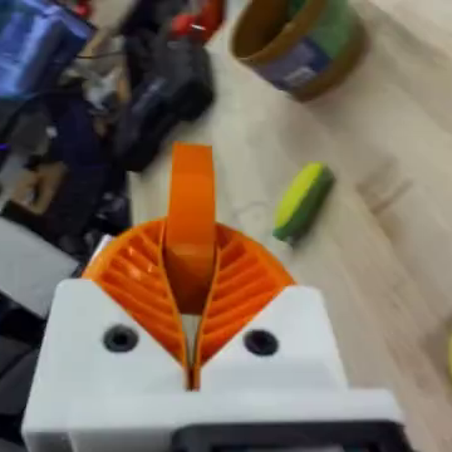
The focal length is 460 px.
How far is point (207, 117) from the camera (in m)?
0.831
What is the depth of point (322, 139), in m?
0.548
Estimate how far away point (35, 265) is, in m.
0.398
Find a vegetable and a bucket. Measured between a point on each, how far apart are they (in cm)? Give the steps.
Vegetable: at (304, 200), depth ≈ 47.7 cm
Bucket: at (298, 45), depth ≈ 51.7 cm
Offset in the image plane ≈ 17.6 cm
Depth offset = 51.7 - 47.7 = 4.0 cm
Total distance = √(offset in the image plane² + depth offset²) = √(17.6² + 4.0²) = 18.0 cm
